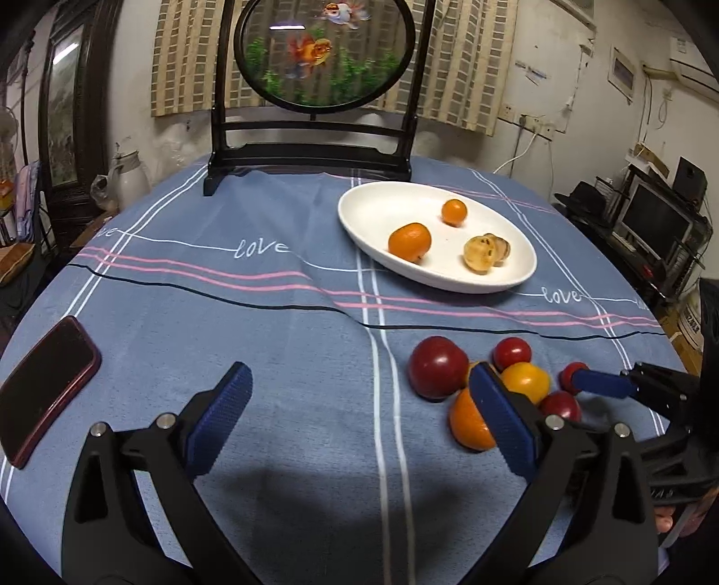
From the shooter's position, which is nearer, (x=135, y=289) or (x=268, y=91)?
(x=135, y=289)

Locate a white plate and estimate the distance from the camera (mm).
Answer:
(368,209), 359 mm

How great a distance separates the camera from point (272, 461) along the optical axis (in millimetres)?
129

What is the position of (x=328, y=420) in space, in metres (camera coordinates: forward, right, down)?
(0.156, -0.019, 0.084)

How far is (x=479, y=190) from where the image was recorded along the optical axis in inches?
20.20

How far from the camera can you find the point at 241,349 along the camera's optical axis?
0.185m

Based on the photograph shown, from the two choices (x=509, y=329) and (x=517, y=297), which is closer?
(x=509, y=329)

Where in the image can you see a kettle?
[130, 177]

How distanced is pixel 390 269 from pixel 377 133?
298 mm

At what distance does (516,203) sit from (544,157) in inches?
36.08

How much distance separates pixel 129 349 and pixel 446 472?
0.813ft

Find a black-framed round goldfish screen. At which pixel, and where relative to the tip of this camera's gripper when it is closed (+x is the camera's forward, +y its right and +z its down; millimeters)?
(321, 54), offset (203, -62, -415)

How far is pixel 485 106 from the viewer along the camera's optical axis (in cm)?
82.3

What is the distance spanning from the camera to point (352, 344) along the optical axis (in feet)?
0.656

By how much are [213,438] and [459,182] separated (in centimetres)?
59.4

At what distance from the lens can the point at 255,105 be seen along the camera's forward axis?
803mm

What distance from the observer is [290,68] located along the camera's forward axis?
13.56 inches

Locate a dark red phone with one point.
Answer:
[42,389]

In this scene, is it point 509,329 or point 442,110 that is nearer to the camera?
point 509,329

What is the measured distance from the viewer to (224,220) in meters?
0.320

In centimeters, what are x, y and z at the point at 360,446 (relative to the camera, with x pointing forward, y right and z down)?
(14.6, 0.0, 9.6)
